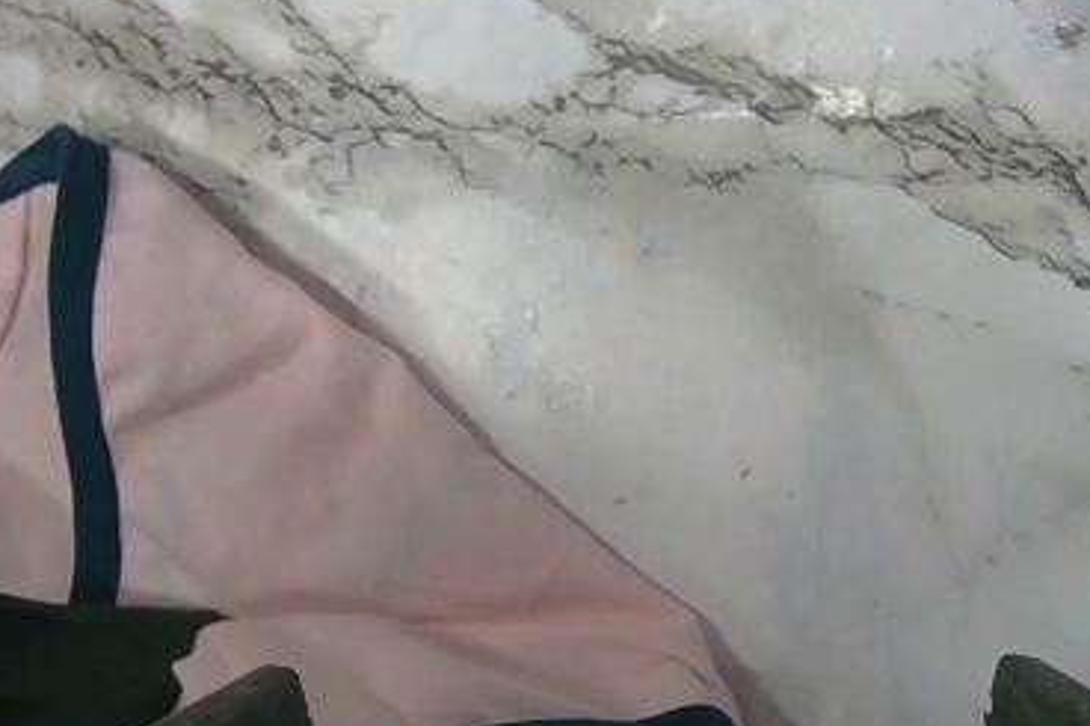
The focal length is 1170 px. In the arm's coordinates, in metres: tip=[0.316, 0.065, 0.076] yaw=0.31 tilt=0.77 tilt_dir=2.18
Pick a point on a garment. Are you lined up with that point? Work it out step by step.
Garment: at (96, 395)
Going straight down, the gripper lands at: (757, 593)
Offset right in the picture ≈ -0.126 m
Offset up in the picture ≈ 0.037 m
Picture right, in the arm's axes = (cos(yaw), sin(yaw)) = (cos(0.31), sin(0.31)) = (0.952, 0.305)
Picture up, in the arm's axes = (-sin(yaw), cos(yaw)) = (-0.305, 0.952)
Move = offset right × picture right + offset up × picture up = -0.126 × (0.952, 0.305) + 0.037 × (-0.305, 0.952) = (-0.131, -0.003) m
Target = tip + move = (0.316, 0.065) + (-0.131, -0.003) = (0.185, 0.062) m
Distance to move = √((-0.131)² + (-0.003)²) = 0.131 m
Lined up (within 0.02 m)? 0.131 ≥ 0.02, so no
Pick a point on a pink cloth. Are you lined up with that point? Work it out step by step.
Pink cloth: at (306, 499)
Going straight down, the gripper lands at: (757, 593)
Offset right in the picture ≈ -0.081 m
Offset up in the picture ≈ 0.018 m
Picture right, in the arm's axes = (cos(yaw), sin(yaw)) = (cos(0.31), sin(0.31)) = (0.952, 0.305)
Picture up, in the arm's axes = (-sin(yaw), cos(yaw)) = (-0.305, 0.952)
Move = offset right × picture right + offset up × picture up = -0.081 × (0.952, 0.305) + 0.018 × (-0.305, 0.952) = (-0.083, -0.008) m
Target = tip + move = (0.316, 0.065) + (-0.083, -0.008) = (0.233, 0.057) m
Distance to move = √((-0.083)² + (-0.008)²) = 0.083 m
Lined up (within 0.02 m)? 0.083 ≥ 0.02, so no
